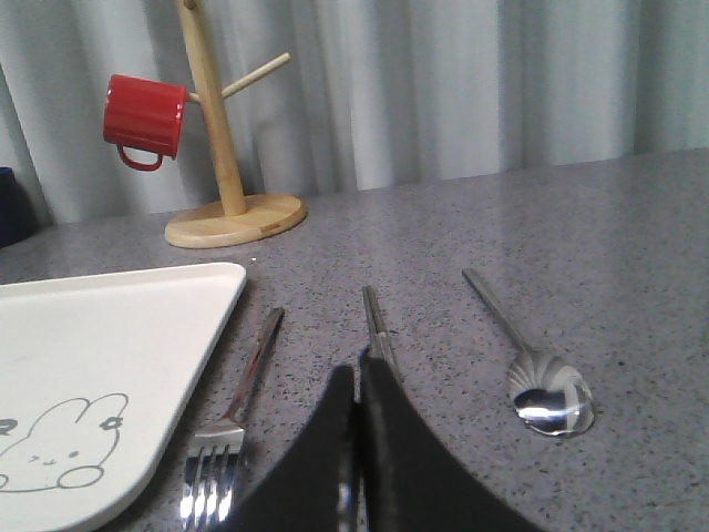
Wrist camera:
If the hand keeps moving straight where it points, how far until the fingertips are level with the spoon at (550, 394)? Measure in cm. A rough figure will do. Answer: 12
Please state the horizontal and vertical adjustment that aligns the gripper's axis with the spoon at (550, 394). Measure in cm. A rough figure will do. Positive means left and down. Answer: -9, 8
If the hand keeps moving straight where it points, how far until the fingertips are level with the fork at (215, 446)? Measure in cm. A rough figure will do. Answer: 10
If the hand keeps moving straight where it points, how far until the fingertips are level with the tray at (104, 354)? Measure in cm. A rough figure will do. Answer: 21
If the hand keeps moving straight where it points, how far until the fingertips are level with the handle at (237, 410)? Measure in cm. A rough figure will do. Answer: 13
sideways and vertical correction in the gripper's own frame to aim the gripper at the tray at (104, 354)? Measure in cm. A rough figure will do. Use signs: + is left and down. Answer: 16, 11
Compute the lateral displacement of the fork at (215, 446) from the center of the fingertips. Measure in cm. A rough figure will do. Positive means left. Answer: 6
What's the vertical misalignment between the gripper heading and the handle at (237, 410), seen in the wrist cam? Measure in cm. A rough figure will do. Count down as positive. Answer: 10
